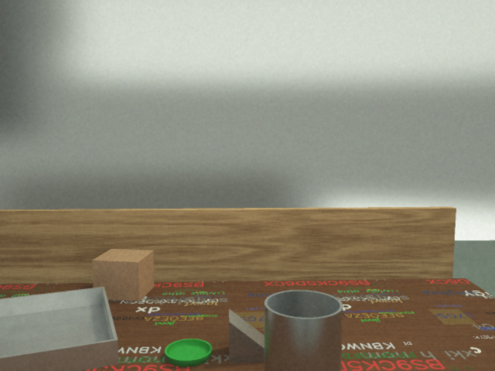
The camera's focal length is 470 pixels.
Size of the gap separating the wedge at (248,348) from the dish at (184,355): 2.2 cm
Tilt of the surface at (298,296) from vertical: 0°
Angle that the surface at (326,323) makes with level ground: 90°
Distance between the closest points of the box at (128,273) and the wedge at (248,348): 23.2 cm
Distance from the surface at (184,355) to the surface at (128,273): 23.8 cm
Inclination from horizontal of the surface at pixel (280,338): 90°
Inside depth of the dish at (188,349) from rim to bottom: 0.8 cm
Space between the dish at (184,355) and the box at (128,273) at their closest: 19.3 cm
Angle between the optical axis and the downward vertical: 83°
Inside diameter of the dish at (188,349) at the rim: 5.6 cm
